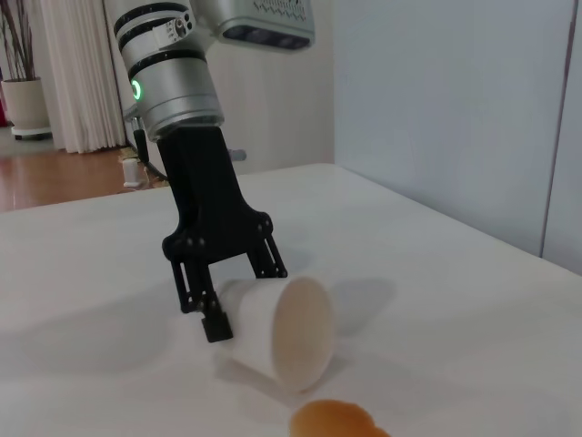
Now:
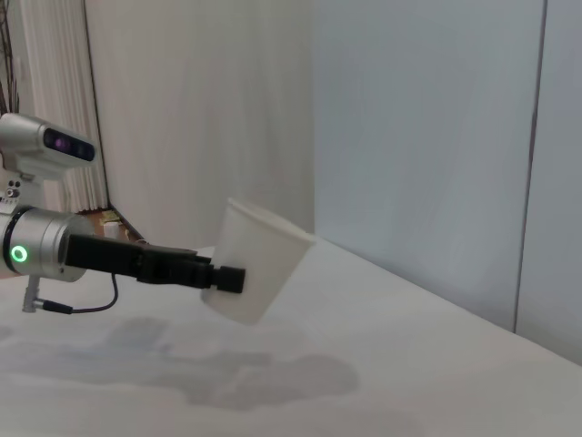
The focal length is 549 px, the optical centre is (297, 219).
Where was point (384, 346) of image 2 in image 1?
[407, 272]
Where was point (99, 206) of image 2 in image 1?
[117, 143]
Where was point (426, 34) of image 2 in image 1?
out of view
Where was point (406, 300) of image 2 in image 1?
[429, 228]
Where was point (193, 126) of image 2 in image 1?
[208, 56]
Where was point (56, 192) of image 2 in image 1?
[73, 126]
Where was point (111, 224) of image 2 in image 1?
[129, 161]
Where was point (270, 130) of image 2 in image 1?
[288, 58]
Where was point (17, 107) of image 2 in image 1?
[30, 42]
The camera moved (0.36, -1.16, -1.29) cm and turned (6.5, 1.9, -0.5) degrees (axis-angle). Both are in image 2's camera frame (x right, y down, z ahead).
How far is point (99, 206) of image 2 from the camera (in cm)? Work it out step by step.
Same point in image 1: (117, 143)
Lens distortion: small
Without the rotation = (117, 143) rotated by (-6.5, -1.9, 0.5) degrees = (99, 204)
Parallax in y = 204 - 206 = -2 px, too small to triangulate
Depth by eye: about 333.7 cm
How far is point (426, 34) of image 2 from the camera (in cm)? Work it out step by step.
Same point in image 1: out of view, so can't triangulate
Depth by eye: about 62.2 cm
